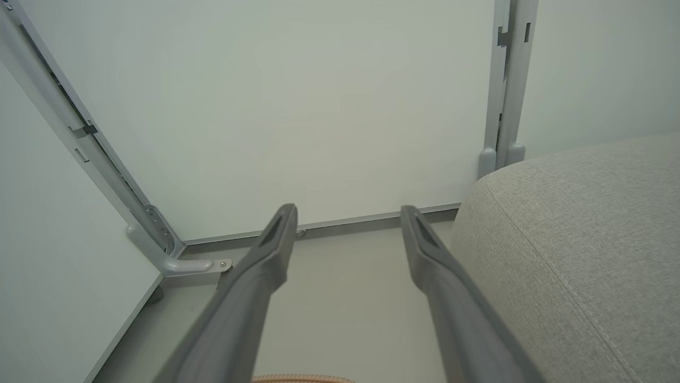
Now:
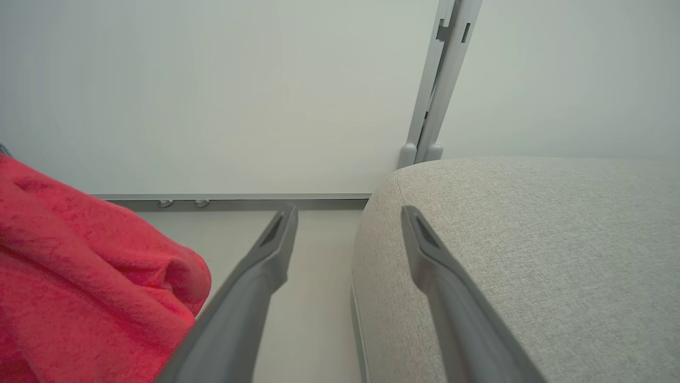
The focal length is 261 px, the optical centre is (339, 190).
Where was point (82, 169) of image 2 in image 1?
[209, 217]
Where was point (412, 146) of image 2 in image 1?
[491, 150]
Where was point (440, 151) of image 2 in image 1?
[522, 150]
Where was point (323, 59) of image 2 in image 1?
[391, 90]
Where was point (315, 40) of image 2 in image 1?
[382, 76]
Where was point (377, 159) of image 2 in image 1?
[456, 169]
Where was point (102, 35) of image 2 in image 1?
[219, 113]
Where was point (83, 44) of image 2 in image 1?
[207, 122]
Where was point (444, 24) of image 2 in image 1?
[503, 31]
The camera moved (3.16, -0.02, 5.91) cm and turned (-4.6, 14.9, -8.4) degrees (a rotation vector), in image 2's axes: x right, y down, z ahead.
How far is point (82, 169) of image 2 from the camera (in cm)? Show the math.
Match in image 1: (209, 217)
Lens distortion: too large to triangulate
Depth ~ 60.2 cm
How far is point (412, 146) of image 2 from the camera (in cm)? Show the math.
Match in image 1: (491, 150)
Lens distortion: small
Corrected for the turn = (491, 150) rotated by (4.6, -14.9, 8.4) degrees = (417, 150)
Shift in x = 417 - 412 = 5 px, too small to triangulate
Depth ~ 63.7 cm
